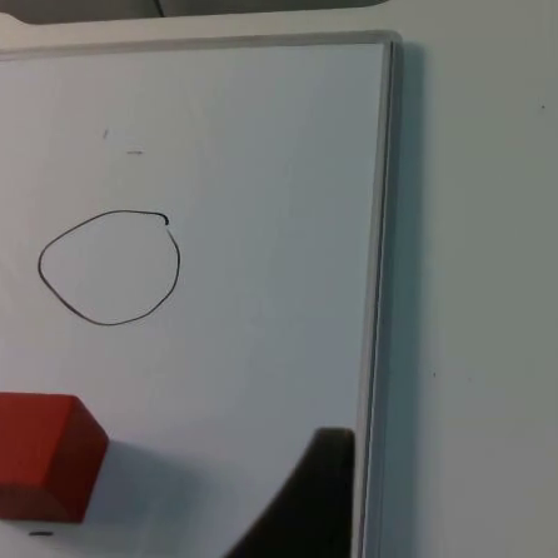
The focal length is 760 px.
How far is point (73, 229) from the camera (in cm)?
54.1
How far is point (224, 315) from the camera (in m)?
0.480
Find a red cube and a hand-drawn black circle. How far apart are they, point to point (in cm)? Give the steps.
Red cube: pixel (44, 439), depth ~ 36.9 cm
Hand-drawn black circle: pixel (73, 308), depth ~ 49.2 cm
Difference across the image ~ 6.9 cm
Depth difference = 49.2 - 36.9 = 12.3 cm
Distance = sqrt(difference across the image**2 + depth difference**2) = sqrt(6.9**2 + 12.3**2) = 14.1 cm
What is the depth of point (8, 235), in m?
0.544
